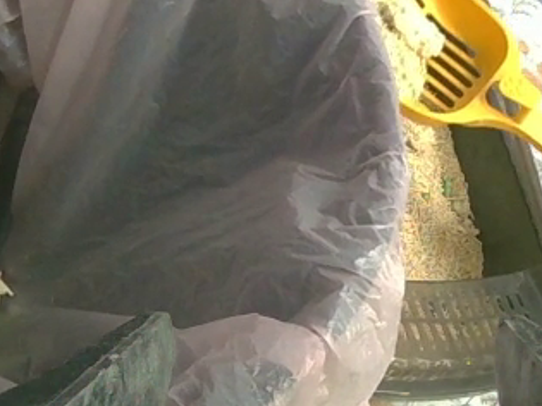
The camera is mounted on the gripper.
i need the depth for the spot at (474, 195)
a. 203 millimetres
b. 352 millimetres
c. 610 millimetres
c

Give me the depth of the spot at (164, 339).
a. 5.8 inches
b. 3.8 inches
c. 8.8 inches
a

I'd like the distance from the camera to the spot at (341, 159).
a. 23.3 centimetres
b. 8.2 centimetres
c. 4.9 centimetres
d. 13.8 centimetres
a

